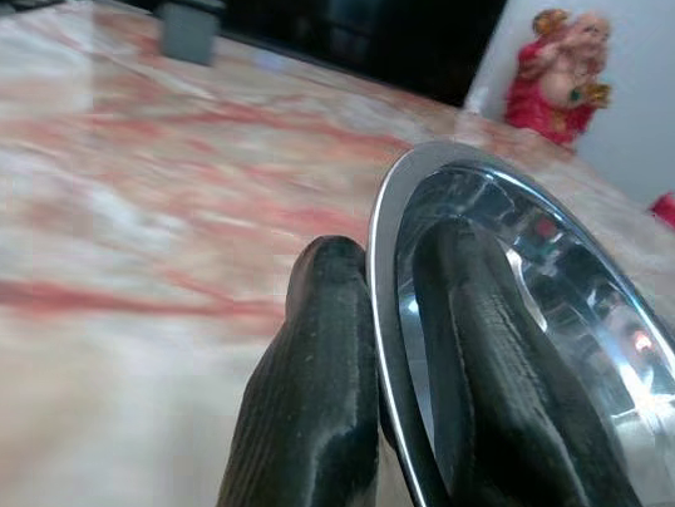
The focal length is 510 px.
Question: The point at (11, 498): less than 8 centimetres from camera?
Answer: No

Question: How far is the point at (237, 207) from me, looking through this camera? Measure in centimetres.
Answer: I'd say 35.4 centimetres.

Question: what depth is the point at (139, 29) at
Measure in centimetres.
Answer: Looks like 73.0 centimetres.

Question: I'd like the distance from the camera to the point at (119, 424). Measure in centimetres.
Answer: Roughly 19.1 centimetres from the viewpoint.

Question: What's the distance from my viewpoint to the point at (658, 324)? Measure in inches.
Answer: About 6.5 inches.

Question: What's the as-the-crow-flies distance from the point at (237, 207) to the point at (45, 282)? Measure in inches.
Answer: Straight line: 5.5 inches.

